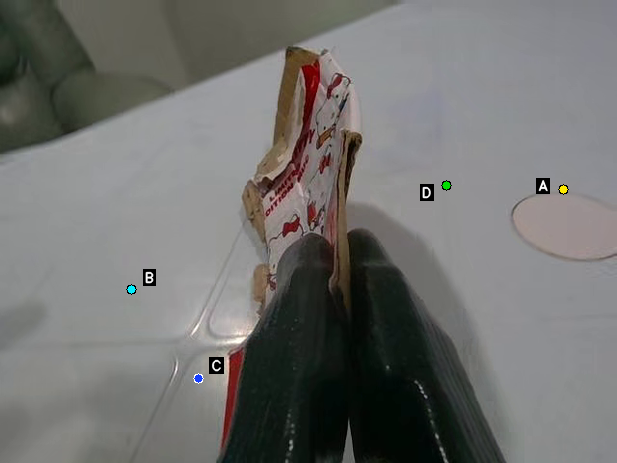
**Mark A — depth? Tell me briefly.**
Looks like 0.191 meters.

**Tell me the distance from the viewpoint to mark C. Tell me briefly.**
It's roughly 0.153 meters from the lens.

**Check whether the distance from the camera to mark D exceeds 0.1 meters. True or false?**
True

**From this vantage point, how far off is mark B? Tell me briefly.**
Maybe 0.197 meters.

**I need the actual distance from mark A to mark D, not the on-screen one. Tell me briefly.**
Somewhere around 0.055 meters.

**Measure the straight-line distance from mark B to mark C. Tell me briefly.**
Straight line: 0.069 meters.

